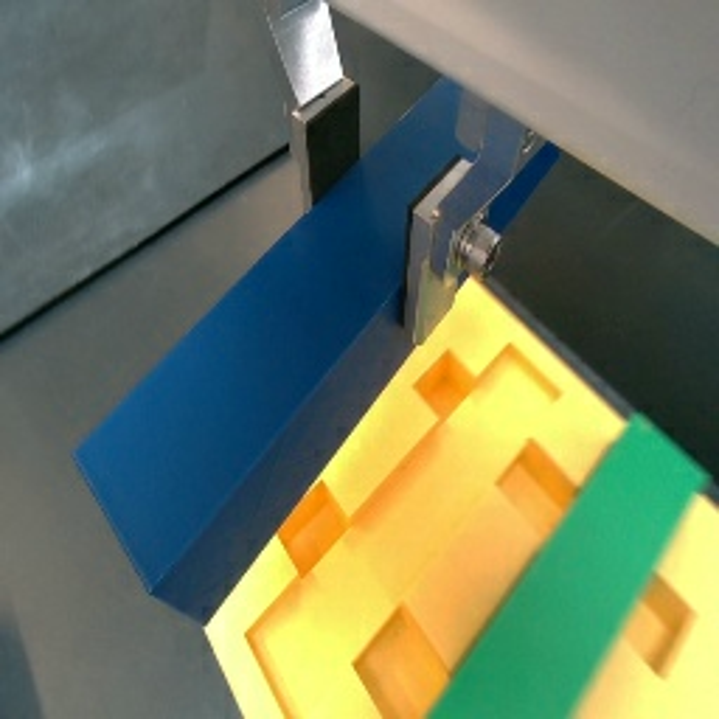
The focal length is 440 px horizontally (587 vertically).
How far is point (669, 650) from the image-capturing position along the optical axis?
20.9 cm

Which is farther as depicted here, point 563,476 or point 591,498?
point 563,476

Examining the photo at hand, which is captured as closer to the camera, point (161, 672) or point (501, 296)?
point (161, 672)

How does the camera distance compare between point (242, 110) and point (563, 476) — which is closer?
point (563, 476)

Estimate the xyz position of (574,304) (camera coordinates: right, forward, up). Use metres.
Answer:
(0.171, 0.335, 0.031)

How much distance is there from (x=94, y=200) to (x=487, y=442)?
359mm

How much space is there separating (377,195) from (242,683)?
0.171 m

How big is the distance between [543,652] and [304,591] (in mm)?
112

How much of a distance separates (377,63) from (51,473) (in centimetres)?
38.9

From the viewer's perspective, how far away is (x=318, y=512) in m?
0.254

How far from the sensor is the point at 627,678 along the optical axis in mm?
195

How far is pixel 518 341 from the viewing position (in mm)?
281

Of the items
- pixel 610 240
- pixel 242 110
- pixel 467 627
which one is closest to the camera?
pixel 467 627

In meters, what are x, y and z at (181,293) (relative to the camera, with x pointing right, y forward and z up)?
(-0.147, 0.378, 0.043)

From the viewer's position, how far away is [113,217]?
388 millimetres

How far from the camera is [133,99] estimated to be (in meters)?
0.394

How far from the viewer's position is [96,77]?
38.2 cm

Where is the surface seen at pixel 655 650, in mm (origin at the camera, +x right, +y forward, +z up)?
(153, 218, -110)

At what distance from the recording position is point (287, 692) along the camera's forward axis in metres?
0.204

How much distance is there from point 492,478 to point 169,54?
1.305 feet

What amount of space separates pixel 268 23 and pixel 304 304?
0.181 feet

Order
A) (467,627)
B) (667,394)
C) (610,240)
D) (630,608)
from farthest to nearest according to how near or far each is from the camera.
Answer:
1. (610,240)
2. (667,394)
3. (467,627)
4. (630,608)

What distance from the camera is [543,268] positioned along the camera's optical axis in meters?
0.354
